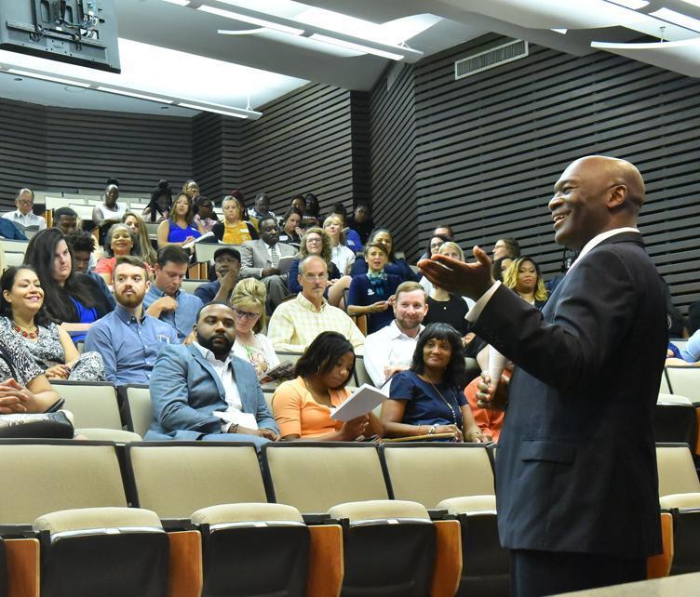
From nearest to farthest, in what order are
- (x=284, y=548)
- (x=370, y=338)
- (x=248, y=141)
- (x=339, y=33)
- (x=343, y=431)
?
(x=284, y=548) < (x=343, y=431) < (x=370, y=338) < (x=339, y=33) < (x=248, y=141)

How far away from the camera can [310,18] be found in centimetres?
945

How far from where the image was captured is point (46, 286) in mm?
4609

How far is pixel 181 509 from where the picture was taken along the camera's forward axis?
287 centimetres

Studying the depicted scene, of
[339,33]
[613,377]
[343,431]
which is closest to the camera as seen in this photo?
[613,377]

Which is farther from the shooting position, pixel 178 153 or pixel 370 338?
pixel 178 153

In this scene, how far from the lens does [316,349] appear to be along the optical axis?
160 inches

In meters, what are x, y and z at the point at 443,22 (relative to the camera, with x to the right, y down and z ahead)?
(0.88, -2.60, 9.67)

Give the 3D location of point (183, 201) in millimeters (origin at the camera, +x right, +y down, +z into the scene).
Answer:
(-1455, -852, 8984)

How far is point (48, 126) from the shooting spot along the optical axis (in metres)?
14.1

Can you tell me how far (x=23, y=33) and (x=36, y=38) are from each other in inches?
3.7

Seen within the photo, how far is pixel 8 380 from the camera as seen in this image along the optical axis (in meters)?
3.11

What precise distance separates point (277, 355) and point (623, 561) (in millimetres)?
3455

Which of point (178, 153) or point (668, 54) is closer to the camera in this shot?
point (668, 54)

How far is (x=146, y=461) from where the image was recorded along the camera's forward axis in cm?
285

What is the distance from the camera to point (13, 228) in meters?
8.20

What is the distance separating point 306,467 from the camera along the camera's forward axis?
3.16 meters

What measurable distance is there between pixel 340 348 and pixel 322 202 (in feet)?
27.9

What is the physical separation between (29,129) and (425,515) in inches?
480

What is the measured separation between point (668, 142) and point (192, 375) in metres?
5.72

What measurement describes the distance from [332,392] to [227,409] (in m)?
0.46

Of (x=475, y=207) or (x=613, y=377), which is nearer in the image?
(x=613, y=377)

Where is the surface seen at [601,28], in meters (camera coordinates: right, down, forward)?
(2.11, -2.27, 8.62)
